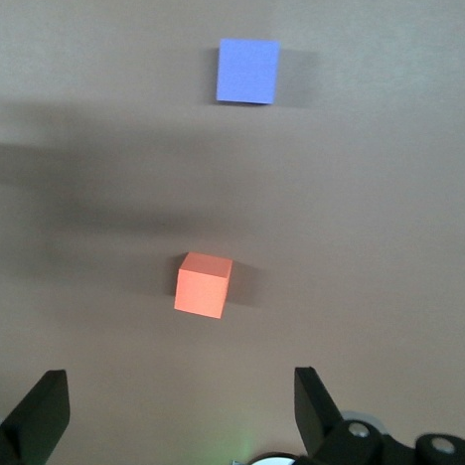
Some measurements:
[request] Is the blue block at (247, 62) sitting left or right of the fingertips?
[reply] right
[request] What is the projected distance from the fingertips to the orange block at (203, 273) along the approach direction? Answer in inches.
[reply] 12.7 inches
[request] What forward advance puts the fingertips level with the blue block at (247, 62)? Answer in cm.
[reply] 25.3 centimetres
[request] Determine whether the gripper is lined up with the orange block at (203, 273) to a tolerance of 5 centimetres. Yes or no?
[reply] yes
